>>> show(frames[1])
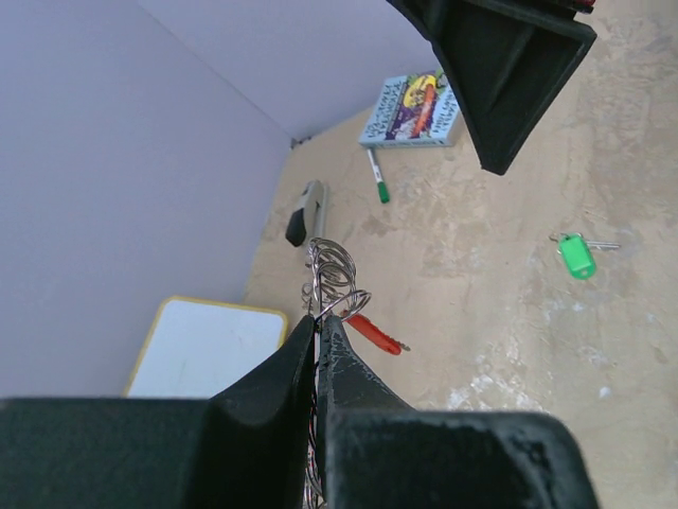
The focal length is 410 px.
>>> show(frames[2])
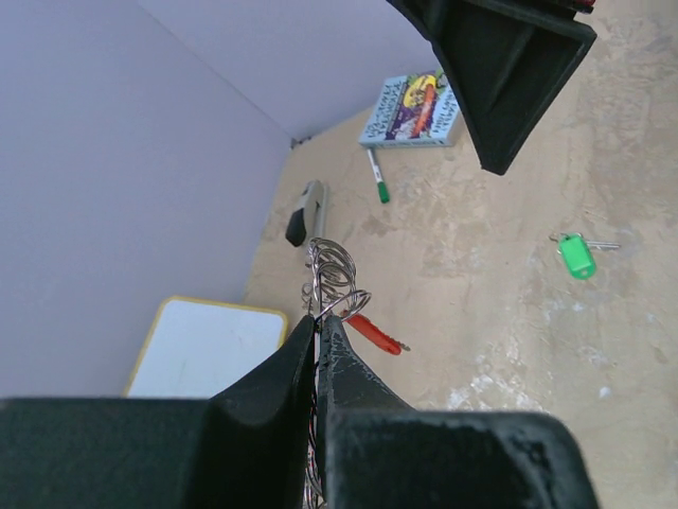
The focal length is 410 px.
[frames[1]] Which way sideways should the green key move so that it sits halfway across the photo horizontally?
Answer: Left
